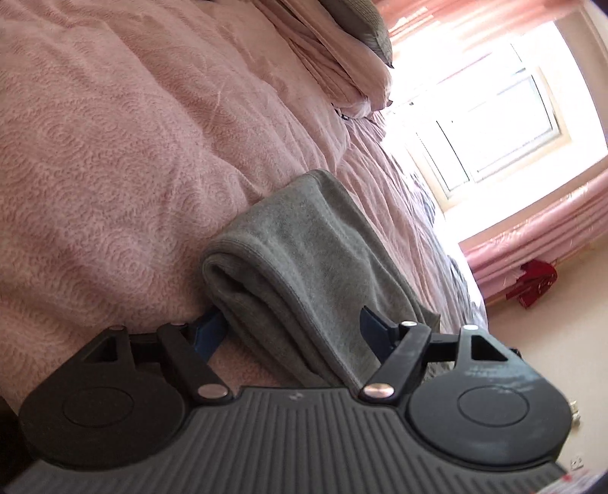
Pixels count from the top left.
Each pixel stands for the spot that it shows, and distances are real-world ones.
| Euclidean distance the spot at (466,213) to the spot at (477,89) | 116cm. |
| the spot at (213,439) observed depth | 4cm. |
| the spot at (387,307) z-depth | 27cm. |
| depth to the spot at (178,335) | 9cm. |
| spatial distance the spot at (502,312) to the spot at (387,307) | 246cm. |
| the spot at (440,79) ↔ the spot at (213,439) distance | 198cm. |
